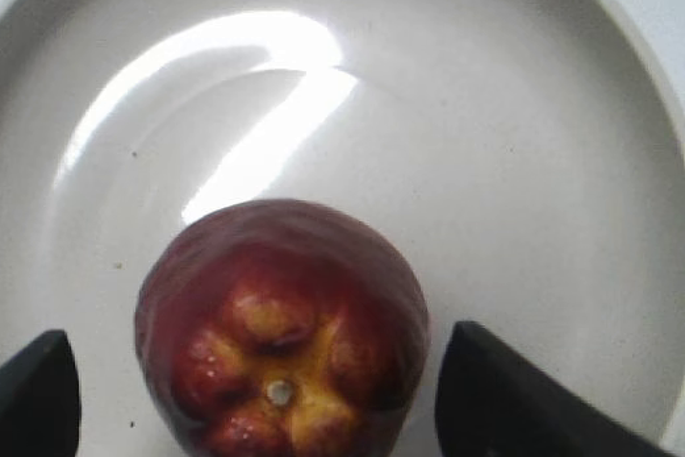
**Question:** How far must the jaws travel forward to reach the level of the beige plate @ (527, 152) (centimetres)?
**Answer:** roughly 6.1 centimetres

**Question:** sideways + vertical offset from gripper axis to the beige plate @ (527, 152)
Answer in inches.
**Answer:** 2.8 inches right; 1.0 inches up

